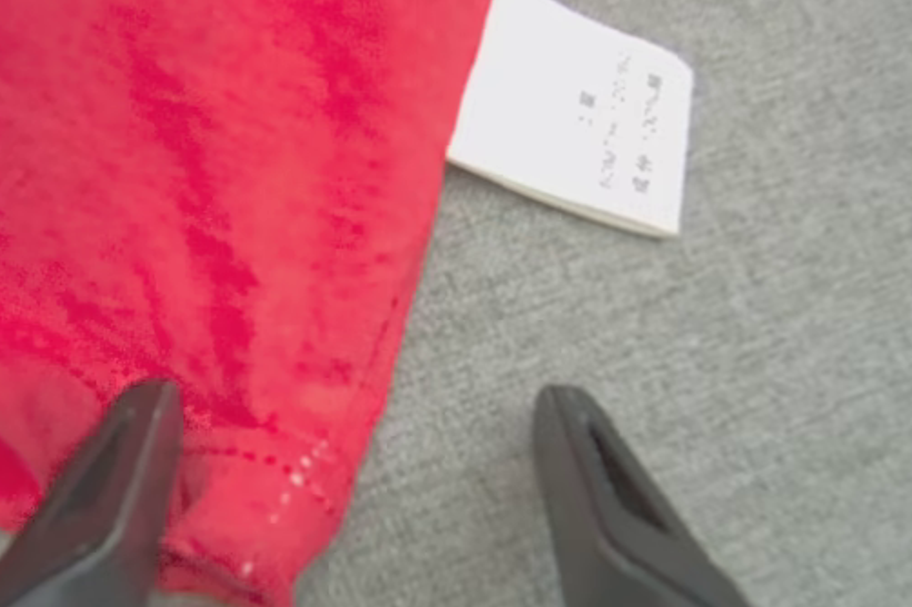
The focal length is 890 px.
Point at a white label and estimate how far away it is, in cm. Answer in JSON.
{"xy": [574, 113], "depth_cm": 11.3}
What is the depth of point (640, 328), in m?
0.111
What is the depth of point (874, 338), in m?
0.118
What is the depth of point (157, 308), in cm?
10.0
